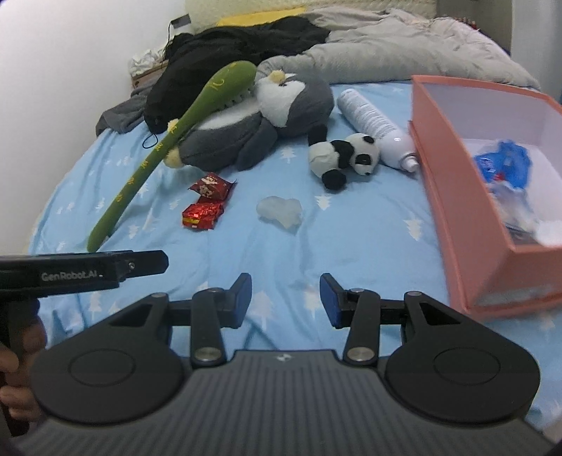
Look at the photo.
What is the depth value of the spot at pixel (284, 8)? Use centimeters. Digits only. 139.1
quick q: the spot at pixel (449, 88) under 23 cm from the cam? No.
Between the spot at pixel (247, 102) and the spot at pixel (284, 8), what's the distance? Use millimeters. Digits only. 1582
